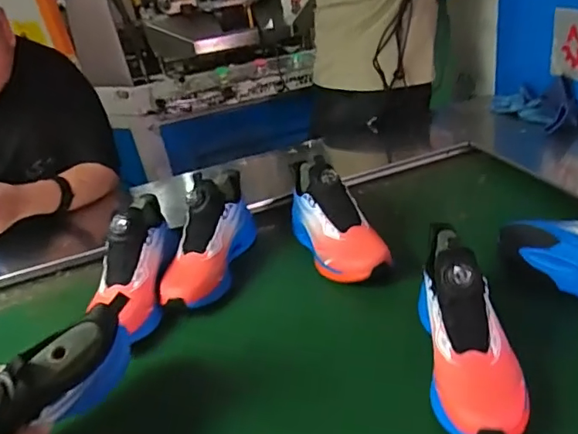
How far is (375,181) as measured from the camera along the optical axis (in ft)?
3.426

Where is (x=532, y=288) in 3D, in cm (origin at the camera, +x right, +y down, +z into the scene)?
(34.0, 10.0, 68.0)

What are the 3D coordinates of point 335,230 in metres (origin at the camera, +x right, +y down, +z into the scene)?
(0.072, 0.021, 0.773)

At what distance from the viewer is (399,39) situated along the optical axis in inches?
43.53

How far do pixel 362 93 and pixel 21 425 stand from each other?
3.130 ft

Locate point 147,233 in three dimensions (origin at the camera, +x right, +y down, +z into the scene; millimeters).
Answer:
(-208, 24, 780)

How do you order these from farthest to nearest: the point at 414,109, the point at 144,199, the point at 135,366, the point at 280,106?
the point at 280,106
the point at 414,109
the point at 144,199
the point at 135,366

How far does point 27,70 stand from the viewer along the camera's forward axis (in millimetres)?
1029

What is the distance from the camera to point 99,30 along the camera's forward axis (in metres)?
1.785

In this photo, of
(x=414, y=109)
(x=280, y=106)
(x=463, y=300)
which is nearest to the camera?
(x=463, y=300)

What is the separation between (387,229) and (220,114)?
2.859 feet

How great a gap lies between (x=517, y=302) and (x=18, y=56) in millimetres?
984

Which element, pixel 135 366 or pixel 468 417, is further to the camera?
pixel 135 366

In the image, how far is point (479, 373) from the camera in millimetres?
508

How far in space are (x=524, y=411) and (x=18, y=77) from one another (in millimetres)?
1032

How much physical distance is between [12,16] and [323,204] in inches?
49.20

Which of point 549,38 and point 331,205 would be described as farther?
point 549,38

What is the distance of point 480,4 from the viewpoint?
123.3cm

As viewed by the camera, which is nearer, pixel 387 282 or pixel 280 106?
pixel 387 282

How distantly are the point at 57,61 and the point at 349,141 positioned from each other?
2.183 feet

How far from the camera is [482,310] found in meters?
0.546

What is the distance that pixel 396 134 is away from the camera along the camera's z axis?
1.174 meters

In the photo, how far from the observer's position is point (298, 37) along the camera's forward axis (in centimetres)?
170.2
